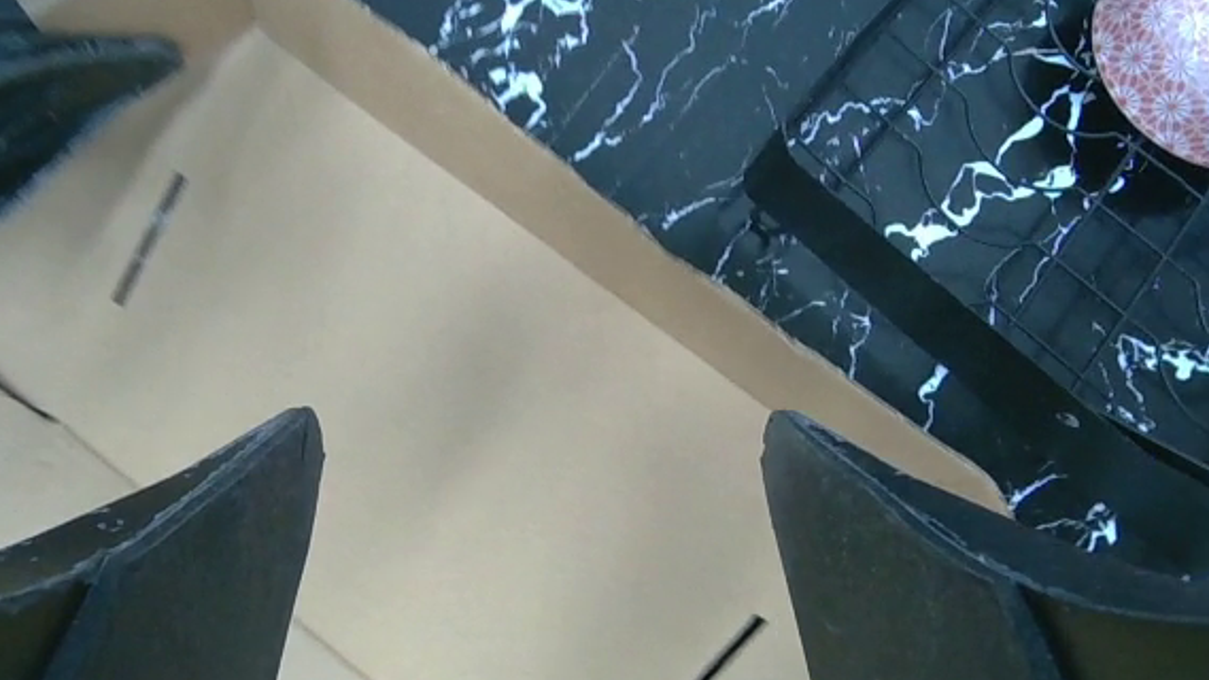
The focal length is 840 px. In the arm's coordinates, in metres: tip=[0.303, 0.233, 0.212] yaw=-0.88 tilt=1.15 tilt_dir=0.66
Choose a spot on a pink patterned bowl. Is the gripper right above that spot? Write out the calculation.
Pink patterned bowl: at (1156, 20)
Spot straight below the gripper: (515, 497)
Error right in the picture ≈ 0.272 m
Error up in the picture ≈ 0.196 m
Picture right, in the arm's axes = (cos(yaw), sin(yaw)) = (cos(-0.88), sin(-0.88)) = (0.637, -0.771)
Picture up, in the arm's axes = (-sin(yaw), cos(yaw)) = (0.771, 0.637)
Move = error right × picture right + error up × picture up = 0.272 × (0.637, -0.771) + 0.196 × (0.771, 0.637) = (0.324, -0.085) m
New position = tip + move = (0.303, 0.233) + (0.324, -0.085) = (0.627, 0.148) m
Distance to move = √(0.324² + (-0.085)²) = 0.335 m
Lined up (within 0.02 m)? 0.335 ≥ 0.02, so no
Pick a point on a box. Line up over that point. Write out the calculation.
Box: at (315, 224)
Spot straight below the gripper: (515, 497)
Error right in the picture ≈ -0.082 m
Error up in the picture ≈ 0.108 m
Picture right, in the arm's axes = (cos(yaw), sin(yaw)) = (cos(-0.88), sin(-0.88)) = (0.637, -0.771)
Picture up, in the arm's axes = (-sin(yaw), cos(yaw)) = (0.771, 0.637)
Move = error right × picture right + error up × picture up = -0.082 × (0.637, -0.771) + 0.108 × (0.771, 0.637) = (0.031, 0.132) m
New position = tip + move = (0.303, 0.233) + (0.031, 0.132) = (0.334, 0.365) m
Distance to move = √(0.031² + 0.132²) = 0.136 m
Lined up before moving (within 0.02 m)? 0.136 ≥ 0.02, so no
